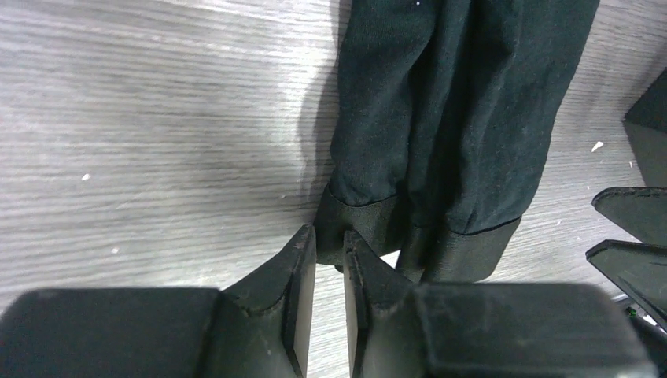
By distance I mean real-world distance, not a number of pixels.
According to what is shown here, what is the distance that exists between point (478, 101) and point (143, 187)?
0.126 m

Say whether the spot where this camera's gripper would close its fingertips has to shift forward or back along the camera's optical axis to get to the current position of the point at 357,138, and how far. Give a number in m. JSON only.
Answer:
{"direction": "back", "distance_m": 0.021}

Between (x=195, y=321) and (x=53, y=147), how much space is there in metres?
0.101

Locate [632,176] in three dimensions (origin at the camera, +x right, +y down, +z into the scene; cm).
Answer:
(24.8, -1.2, 27.8)

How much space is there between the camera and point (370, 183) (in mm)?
137

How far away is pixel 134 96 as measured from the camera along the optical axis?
103 millimetres

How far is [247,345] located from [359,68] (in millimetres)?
102

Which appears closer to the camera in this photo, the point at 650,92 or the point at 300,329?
the point at 300,329

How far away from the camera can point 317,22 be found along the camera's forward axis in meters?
0.115

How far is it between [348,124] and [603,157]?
224mm

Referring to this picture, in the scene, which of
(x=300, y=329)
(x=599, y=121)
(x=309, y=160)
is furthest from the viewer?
(x=599, y=121)

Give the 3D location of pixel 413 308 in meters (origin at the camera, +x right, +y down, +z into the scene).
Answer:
(0.008, 0.012, 0.034)

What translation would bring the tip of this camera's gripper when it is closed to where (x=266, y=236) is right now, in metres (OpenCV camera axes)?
(-0.027, 0.002, -0.001)

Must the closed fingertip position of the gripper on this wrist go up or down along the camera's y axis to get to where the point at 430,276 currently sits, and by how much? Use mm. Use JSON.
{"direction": "down", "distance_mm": 21}

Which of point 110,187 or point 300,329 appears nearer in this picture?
point 300,329

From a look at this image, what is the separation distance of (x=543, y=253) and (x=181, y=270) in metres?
0.271

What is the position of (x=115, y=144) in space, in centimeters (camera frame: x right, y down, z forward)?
(-6.9, -1.5, 10.7)

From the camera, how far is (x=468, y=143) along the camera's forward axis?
13.4 cm

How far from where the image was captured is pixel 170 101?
108 mm

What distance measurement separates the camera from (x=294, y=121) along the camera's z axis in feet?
0.423

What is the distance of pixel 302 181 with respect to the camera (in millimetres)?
143

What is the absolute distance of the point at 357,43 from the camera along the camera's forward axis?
12.0 centimetres

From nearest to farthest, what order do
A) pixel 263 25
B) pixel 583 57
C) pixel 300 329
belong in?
pixel 300 329 < pixel 263 25 < pixel 583 57

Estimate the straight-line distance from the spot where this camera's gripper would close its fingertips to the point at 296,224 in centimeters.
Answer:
1.4

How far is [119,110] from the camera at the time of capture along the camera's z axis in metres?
0.103

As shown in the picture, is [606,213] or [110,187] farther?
[606,213]

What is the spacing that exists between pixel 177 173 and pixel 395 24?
92 mm
